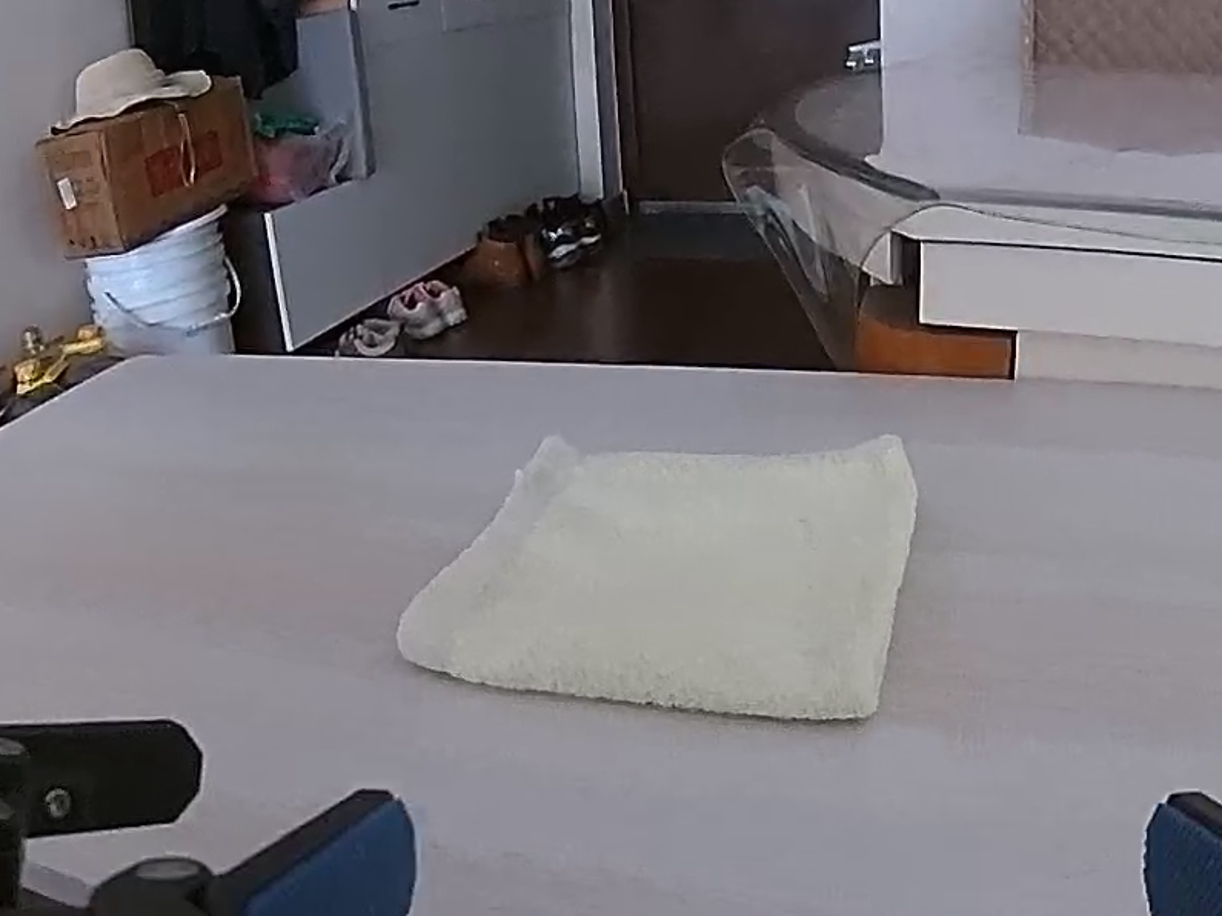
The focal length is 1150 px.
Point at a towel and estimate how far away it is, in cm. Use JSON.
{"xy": [698, 583], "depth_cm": 34.8}
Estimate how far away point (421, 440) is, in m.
0.494
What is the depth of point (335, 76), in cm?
229.0
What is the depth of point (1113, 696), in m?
0.309
